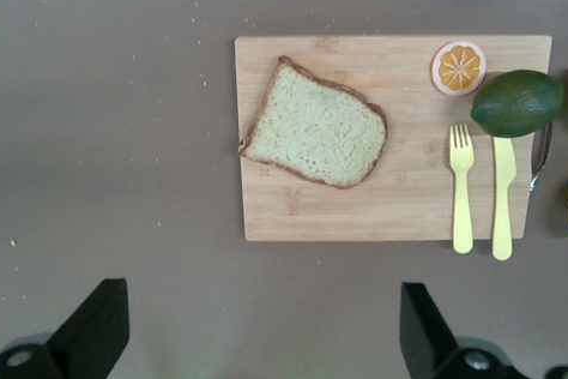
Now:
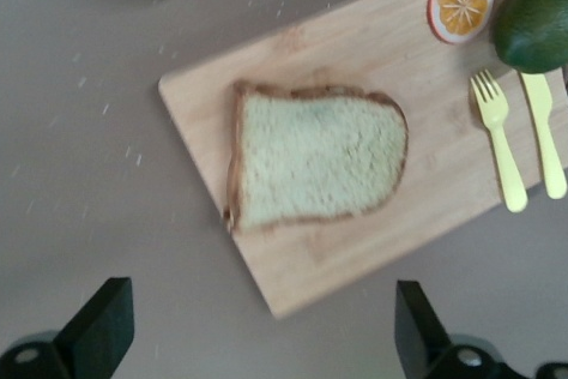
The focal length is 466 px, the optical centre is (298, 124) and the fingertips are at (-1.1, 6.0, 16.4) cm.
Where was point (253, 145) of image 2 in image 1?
[276, 99]
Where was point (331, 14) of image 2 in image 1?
[361, 38]
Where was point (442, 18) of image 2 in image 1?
[440, 72]
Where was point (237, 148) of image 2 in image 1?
[265, 97]
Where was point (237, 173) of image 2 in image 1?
[259, 114]
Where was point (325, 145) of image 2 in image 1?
[323, 122]
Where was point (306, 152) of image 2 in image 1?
[308, 121]
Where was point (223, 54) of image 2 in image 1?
[281, 36]
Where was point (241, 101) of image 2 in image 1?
[279, 67]
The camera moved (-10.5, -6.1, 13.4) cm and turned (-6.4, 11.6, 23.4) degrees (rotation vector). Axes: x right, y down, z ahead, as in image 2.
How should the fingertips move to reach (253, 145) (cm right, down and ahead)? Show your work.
Match in image 1: (276, 99)
Lens distortion: small
With the camera's turn undone = (276, 99) rotated by (6.4, -11.6, -23.4) degrees = (162, 77)
Shift in x = 162 - 253 = -91 px
Pixels from centre = 162 - 298 = -136 px
Depth = (focal length * move right - pixels from centre * move ahead) / shift = (466 * (-10.5) - (-136) * 13.4) / (-91) = (-4893 - (-1822.4)) / (-91) = -3070.6 / (-91) = 33.7 cm
Right of the camera = (x - centre x) * depth / focal length = (253 - 298) * 33.7 / 466 = -3.3 cm
Down from the camera = (y - centre y) * depth / focal length = (145 - 124) * 33.7 / 466 = 1.5 cm
From the fingertips = (right, down, depth) - fingertips = (-3.3, 1.5, 33.7) - (-1.1, 6.0, 16.4) = (-2.2, -4.5, 17.3) cm
Would closing now pinch that exact spot? no
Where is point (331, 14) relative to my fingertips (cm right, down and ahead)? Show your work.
Match in image 1: (361, 38)
Lens distortion: small
With the camera's turn undone = (361, 38) rotated by (6.4, -11.6, -23.4) degrees = (218, -15)
Shift in x = 218 - 331 = -113 px
Pixels from centre = 218 - 298 = -80 px
Depth = (focal length * move right - pixels from centre * move ahead) / shift = (466 * (-10.5) - (-80) * 13.4) / (-113) = (-4893 - (-1072)) / (-113) = -3821 / (-113) = 33.8 cm
Right of the camera = (x - centre x) * depth / focal length = (331 - 298) * 33.8 / 466 = 2.4 cm
Down from the camera = (y - centre y) * depth / focal length = (14 - 124) * 33.8 / 466 = -8.0 cm
From the fingertips = (right, down, depth) - fingertips = (2.4, -8.0, 33.8) - (-1.1, 6.0, 16.4) = (3.5, -14.0, 17.4) cm
Would closing now pinch that exact spot? no
